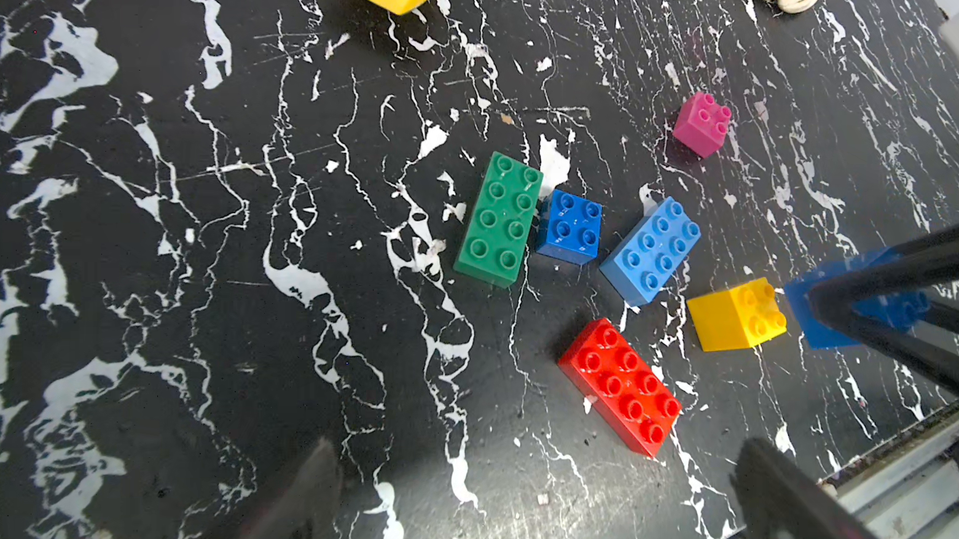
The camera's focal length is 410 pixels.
Keeping the pink brick at pixel (702, 126) where it is, which way must the green brick at pixel (489, 259) be moved to reach it, right or left?
[a] left
[b] right
b
Using the yellow brick at pixel (739, 318) as the anchor, which vertical direction in the image is the pink brick at pixel (702, 126)? Select up or down.
[a] down
[b] up
b
Which side of the yellow brick at pixel (739, 318) is the green brick at pixel (489, 259) on in the image, left or right?
[a] left
[b] right
a
If the robot picked up the green brick at pixel (489, 259) and carried it over to the pink brick at pixel (702, 126), would it move up or down in the image?
[a] up
[b] down
a
